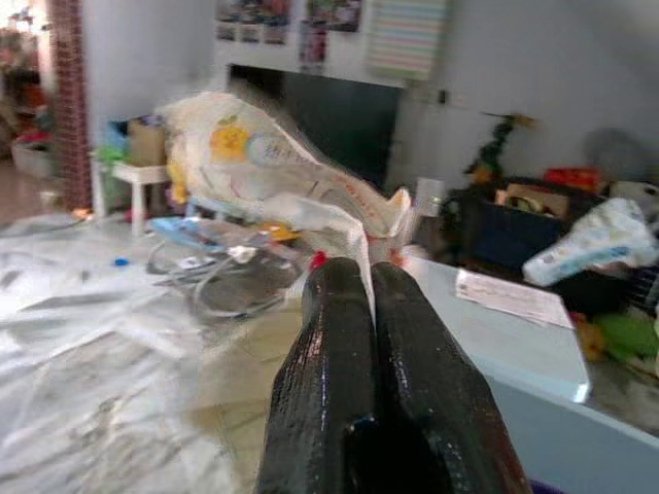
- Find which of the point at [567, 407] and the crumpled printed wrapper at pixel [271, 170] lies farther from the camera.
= point at [567, 407]
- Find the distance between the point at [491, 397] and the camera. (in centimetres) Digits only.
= 6.3
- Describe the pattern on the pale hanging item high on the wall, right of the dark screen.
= Horizontal pastel stripes
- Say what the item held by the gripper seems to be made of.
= Thin plastic
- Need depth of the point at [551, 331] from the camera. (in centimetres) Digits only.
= 111.8
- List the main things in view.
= A black gripper holding a printed plastic bag, a pale table with a paper on it, a dark TV screen, a small white stool, and assorted clutter.
